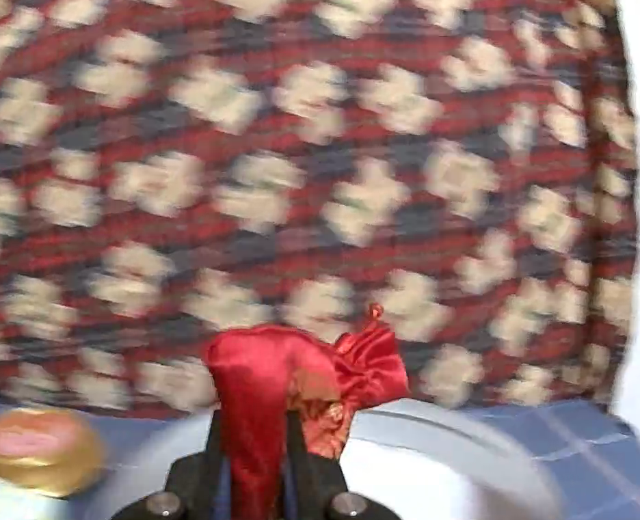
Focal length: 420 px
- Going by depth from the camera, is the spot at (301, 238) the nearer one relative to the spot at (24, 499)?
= nope
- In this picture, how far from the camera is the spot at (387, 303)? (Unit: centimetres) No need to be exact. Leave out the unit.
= 43
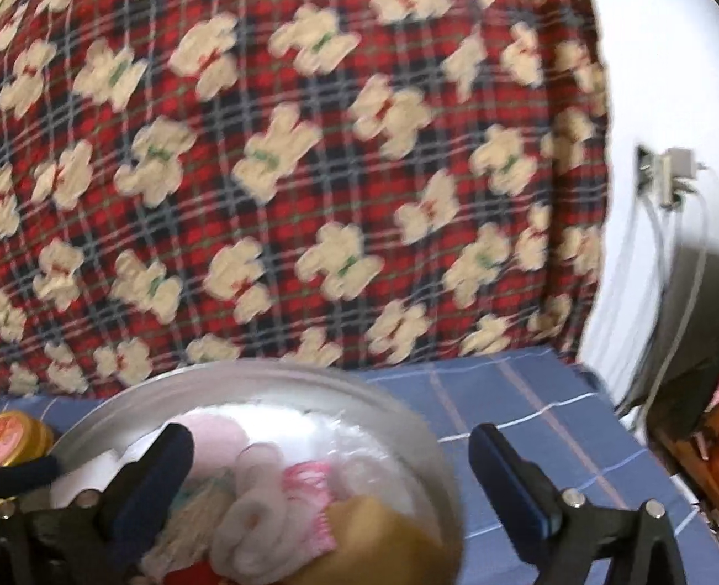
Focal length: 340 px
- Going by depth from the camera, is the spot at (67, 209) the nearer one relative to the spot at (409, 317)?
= yep
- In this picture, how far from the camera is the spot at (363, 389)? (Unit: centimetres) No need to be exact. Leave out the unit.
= 24
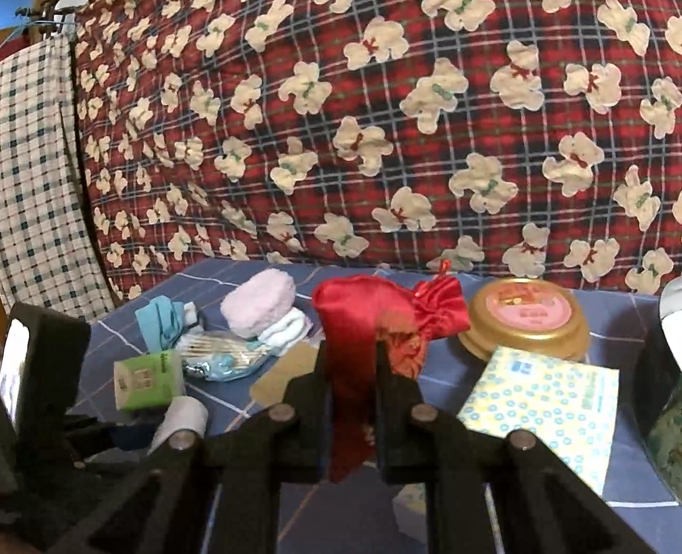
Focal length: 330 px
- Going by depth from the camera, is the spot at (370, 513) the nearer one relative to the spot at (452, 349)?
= yep
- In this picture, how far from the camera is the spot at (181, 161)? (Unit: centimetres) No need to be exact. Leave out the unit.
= 51
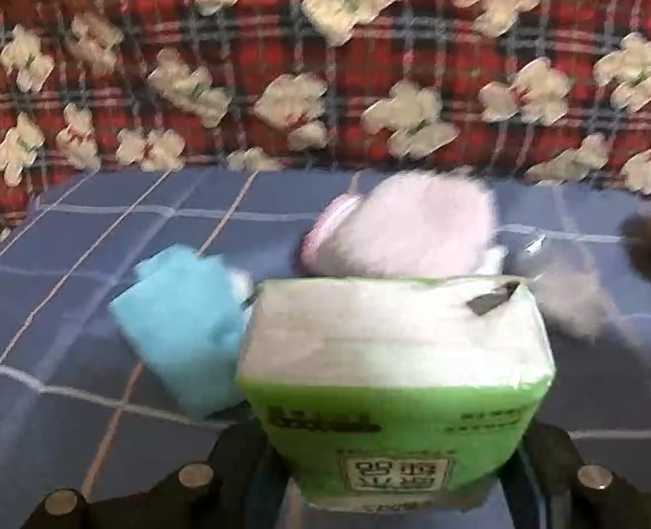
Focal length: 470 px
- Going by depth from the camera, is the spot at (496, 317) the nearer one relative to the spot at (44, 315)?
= yep
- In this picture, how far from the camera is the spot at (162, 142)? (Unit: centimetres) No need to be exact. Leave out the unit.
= 44
